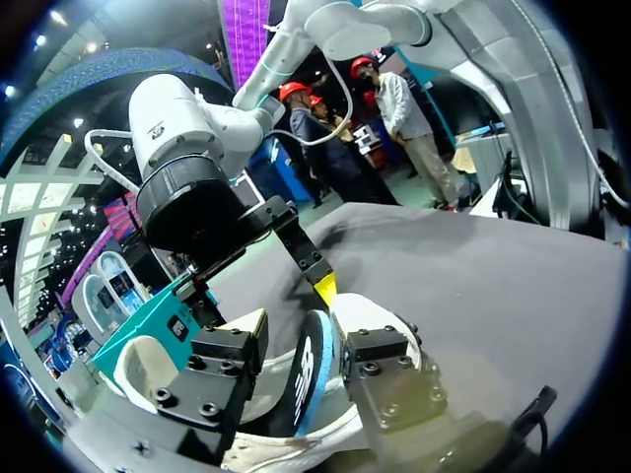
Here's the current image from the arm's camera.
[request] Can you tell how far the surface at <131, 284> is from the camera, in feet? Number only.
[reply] 11.7
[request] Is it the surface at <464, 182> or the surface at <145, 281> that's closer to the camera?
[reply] surface at <464, 182>
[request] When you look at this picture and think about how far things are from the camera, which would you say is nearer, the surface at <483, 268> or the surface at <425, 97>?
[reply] surface at <483, 268>
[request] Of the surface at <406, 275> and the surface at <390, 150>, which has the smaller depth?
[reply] surface at <406, 275>
